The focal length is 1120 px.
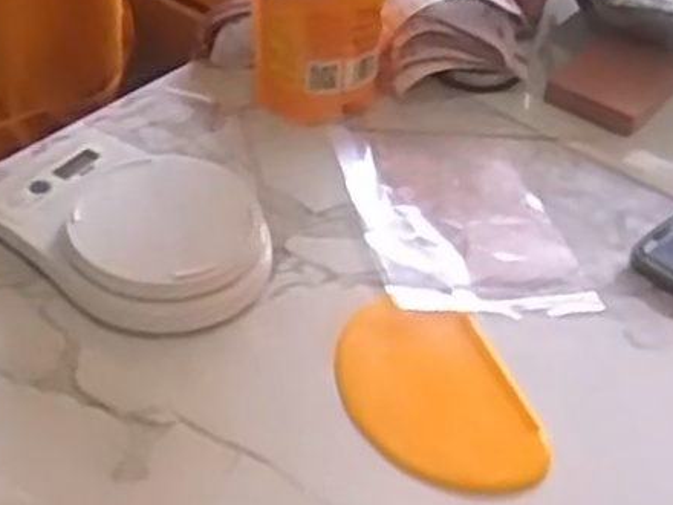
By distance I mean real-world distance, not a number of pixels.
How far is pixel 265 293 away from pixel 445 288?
11.9 cm

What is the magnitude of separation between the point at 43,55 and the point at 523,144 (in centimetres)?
40.2

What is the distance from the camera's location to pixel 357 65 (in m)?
0.852

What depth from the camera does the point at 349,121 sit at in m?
0.886

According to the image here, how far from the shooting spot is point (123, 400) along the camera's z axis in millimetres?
661

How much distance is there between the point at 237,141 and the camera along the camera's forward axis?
2.809 feet

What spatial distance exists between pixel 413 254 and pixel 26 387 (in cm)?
27.9

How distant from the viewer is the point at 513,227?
0.803 m

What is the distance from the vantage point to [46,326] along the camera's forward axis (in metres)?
0.696

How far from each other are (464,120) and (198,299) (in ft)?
1.025

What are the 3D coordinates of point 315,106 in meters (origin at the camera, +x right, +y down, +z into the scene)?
(-0.017, -0.115, 0.876)

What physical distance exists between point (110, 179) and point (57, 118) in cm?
24.1

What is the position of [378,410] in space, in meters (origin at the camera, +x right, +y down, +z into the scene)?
(0.023, 0.092, 0.678)

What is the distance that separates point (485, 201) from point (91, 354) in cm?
30.7

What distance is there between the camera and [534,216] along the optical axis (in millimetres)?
814

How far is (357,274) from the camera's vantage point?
2.493ft

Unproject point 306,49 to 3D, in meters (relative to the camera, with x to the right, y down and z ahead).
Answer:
(-0.023, -0.154, 0.841)

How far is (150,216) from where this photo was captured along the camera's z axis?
2.347ft
